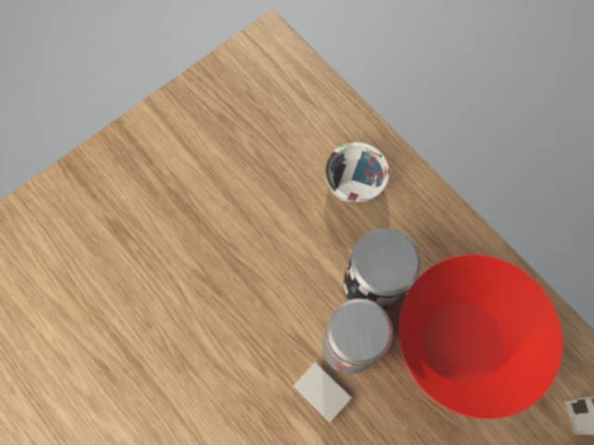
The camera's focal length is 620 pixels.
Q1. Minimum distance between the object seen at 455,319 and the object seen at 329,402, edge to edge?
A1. approximately 8.3 cm

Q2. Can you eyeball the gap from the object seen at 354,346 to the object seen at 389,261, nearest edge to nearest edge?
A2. approximately 1.2 cm

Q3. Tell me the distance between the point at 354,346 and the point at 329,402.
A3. approximately 12.2 cm

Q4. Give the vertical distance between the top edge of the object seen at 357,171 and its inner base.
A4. approximately 2.6 cm

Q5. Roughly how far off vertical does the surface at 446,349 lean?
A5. approximately 90 deg

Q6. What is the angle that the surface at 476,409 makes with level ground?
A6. approximately 60 deg

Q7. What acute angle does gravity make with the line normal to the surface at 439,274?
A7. approximately 60 deg

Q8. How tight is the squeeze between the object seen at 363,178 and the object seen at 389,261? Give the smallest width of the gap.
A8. approximately 6.0 cm

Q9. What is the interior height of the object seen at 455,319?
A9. approximately 6.8 cm

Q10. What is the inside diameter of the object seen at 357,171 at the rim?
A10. approximately 7.0 cm

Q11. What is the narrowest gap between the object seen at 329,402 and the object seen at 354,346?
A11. approximately 1.0 cm

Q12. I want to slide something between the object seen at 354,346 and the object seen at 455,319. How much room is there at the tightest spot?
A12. approximately 1.4 cm

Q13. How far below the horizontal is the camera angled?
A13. approximately 72 deg

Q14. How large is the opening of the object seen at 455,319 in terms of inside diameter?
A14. approximately 17.5 cm

